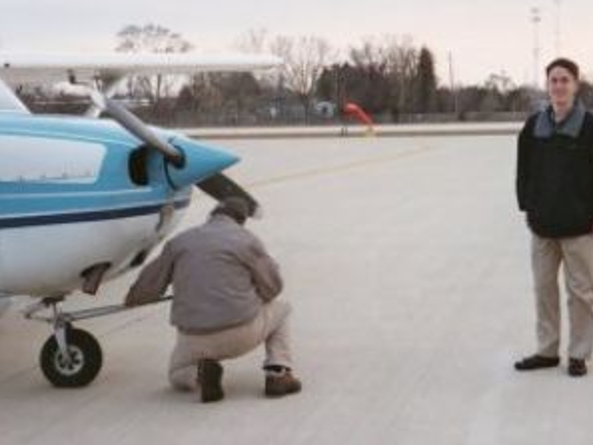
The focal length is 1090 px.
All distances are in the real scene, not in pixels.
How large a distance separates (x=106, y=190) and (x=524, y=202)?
244cm

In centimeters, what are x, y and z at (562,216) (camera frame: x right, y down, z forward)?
(155, -3, 629)

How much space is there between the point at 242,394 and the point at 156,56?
18.4 ft

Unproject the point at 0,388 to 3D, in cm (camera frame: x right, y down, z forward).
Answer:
(-178, 100, 690)

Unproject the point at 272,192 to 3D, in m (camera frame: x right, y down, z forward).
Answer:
(-0.43, -0.55, 20.36)

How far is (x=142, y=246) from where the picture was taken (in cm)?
663

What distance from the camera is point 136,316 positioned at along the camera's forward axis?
29.3 ft

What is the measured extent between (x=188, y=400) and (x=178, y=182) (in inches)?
49.3

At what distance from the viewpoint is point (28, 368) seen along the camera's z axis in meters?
7.41

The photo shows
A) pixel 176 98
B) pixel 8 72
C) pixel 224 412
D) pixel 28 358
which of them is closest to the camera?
pixel 224 412

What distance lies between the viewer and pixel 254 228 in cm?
1466

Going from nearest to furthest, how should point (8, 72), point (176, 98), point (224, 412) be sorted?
point (224, 412)
point (8, 72)
point (176, 98)

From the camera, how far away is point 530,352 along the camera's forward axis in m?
7.10

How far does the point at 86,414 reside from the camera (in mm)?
6183

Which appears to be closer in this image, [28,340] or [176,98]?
[28,340]

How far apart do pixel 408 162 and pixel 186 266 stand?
2295cm

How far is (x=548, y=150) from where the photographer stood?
20.8ft

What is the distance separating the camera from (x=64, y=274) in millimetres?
6482

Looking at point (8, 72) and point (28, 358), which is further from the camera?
point (8, 72)

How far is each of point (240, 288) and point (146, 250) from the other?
88 cm

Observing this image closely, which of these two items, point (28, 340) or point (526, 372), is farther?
point (28, 340)

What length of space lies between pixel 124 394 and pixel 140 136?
151cm

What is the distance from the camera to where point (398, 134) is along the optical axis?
53.5 meters
